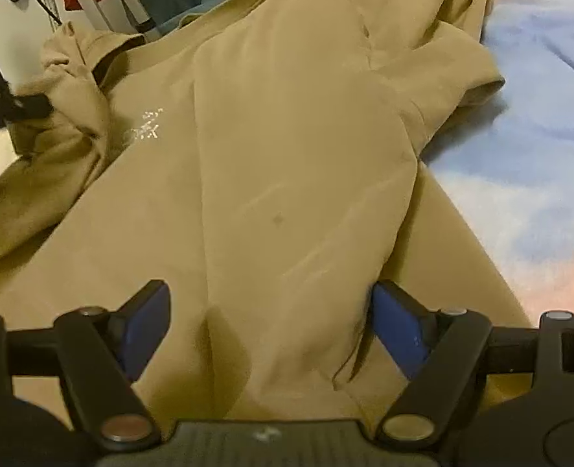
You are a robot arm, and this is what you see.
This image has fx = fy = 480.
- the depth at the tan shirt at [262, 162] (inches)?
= 9.4
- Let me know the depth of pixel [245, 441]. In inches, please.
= 2.3
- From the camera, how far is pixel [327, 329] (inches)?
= 6.3
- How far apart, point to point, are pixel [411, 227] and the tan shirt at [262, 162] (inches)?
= 3.5
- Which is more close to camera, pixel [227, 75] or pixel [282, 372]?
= pixel [282, 372]
